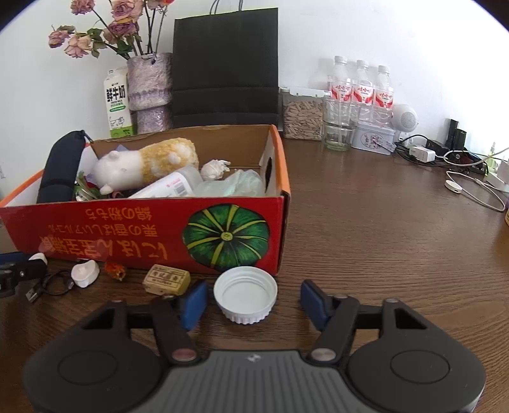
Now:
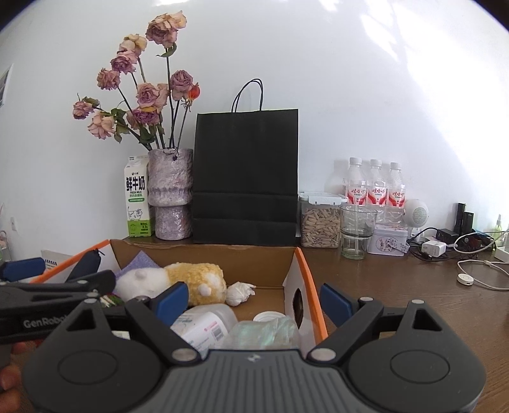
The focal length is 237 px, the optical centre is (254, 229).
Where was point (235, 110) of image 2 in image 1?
[215, 12]
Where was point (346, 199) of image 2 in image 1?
[329, 93]
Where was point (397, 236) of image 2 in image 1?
[383, 133]
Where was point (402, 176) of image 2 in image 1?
[390, 80]
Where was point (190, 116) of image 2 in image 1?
[167, 22]
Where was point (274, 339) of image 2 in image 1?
[235, 190]
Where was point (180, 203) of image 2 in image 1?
[160, 104]
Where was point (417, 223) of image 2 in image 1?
[406, 127]
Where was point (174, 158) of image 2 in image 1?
[152, 62]
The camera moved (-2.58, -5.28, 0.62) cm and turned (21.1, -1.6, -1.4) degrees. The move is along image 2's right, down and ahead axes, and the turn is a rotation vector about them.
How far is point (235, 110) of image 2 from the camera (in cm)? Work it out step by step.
In image 1: (215, 12)
Lens distortion: too large to triangulate
Depth ≈ 58.4 cm
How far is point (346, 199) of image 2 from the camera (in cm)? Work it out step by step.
In image 1: (329, 93)
Lens distortion: too large to triangulate
Depth ≈ 53.2 cm
